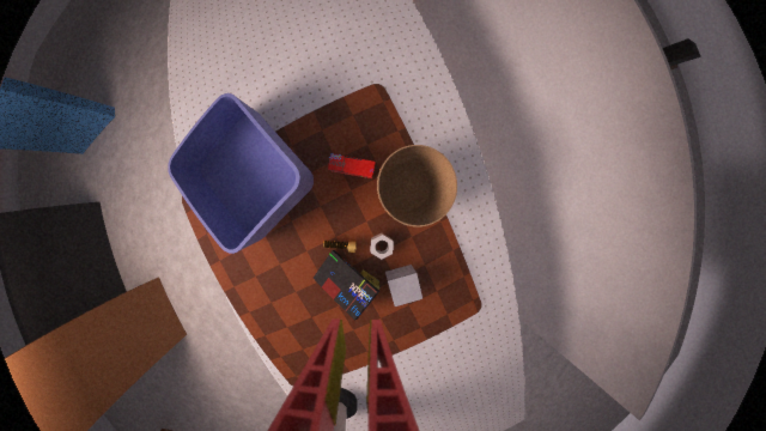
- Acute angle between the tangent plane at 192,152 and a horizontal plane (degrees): 90°
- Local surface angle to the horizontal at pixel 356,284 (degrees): 30°
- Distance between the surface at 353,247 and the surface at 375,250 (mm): 32 millimeters
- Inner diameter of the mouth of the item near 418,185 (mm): 94 millimeters
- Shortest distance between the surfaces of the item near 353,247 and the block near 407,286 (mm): 57 millimeters
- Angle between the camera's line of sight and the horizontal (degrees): 83°
